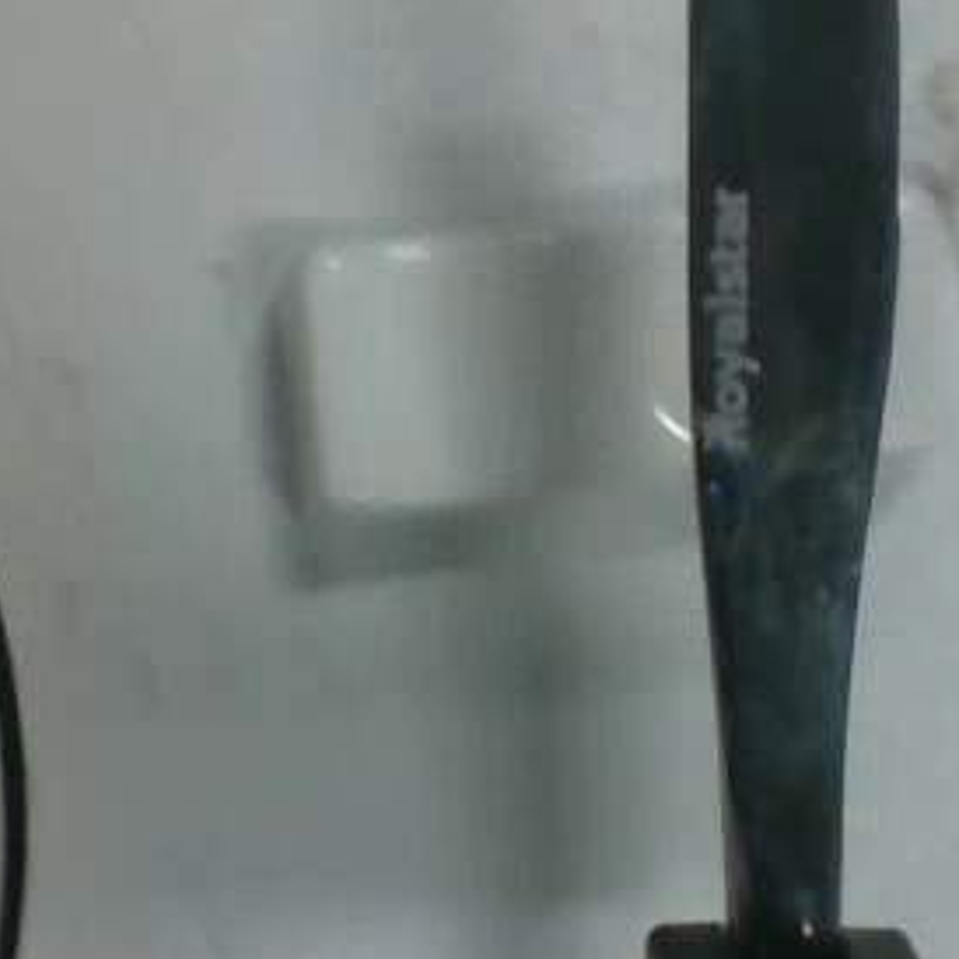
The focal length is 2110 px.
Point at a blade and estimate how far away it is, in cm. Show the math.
Location: (792, 43)
Endpoints: (694, 379), (883, 379)
Size in pixels = 883 − 694 = 189 px
Physical size ≈ 1.5 cm
Depth = focal length × physical size ÷ size in pixels = 2110 × 1.5 ÷ 189 = 16.7 cm
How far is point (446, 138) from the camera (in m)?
0.247
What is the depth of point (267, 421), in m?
0.246
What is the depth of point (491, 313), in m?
0.233
